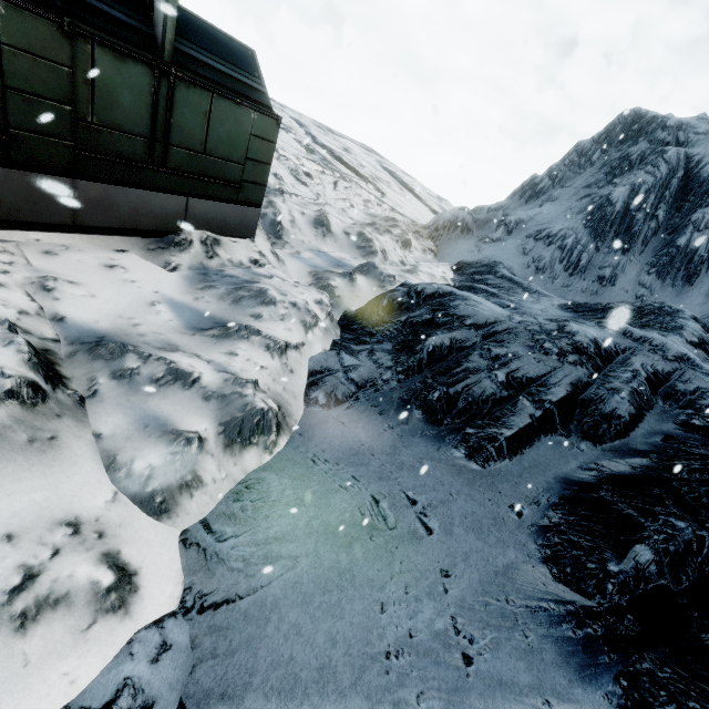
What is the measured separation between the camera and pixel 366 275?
9664mm

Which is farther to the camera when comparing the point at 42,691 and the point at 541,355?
the point at 541,355

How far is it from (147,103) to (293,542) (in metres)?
6.52

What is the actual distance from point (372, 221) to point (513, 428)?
14.8 meters

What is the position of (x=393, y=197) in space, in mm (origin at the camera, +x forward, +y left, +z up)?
(27109, -3007, 11987)

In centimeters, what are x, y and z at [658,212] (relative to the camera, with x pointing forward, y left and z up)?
(1628, -1397, 654)

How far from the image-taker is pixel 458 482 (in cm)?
448

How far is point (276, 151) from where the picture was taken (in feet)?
61.5

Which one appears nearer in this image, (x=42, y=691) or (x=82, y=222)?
(x=42, y=691)

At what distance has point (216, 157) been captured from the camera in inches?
263

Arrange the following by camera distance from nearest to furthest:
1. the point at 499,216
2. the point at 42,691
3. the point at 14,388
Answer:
the point at 42,691, the point at 14,388, the point at 499,216

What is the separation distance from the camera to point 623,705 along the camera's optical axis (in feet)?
9.14

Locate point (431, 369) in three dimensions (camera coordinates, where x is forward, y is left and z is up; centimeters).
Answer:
(608, -132, -26)

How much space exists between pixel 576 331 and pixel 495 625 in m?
5.70

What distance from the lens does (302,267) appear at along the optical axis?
9172mm

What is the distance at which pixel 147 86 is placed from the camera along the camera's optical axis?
17.4 feet

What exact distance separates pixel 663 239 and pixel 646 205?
176cm

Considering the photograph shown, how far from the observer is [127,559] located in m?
2.97

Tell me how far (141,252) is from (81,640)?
5.78 meters

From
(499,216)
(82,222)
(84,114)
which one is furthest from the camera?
(499,216)

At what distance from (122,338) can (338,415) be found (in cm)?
301

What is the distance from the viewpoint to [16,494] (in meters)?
2.84

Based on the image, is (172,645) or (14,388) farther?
(14,388)
